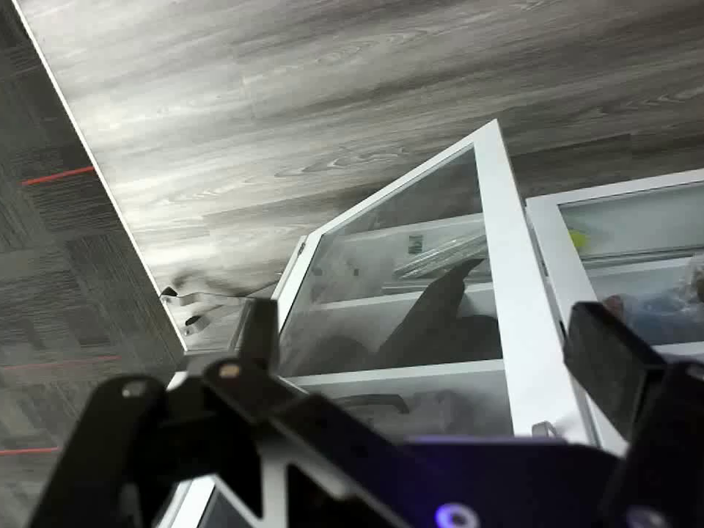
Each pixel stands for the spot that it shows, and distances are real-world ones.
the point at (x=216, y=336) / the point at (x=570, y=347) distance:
1.81 m
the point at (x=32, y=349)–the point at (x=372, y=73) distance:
1.74 m
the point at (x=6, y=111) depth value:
1.59 m
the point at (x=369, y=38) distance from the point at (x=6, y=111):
1.12 m
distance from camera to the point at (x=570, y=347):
0.16 m
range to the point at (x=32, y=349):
2.11 m
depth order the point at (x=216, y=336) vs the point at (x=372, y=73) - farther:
the point at (x=216, y=336)
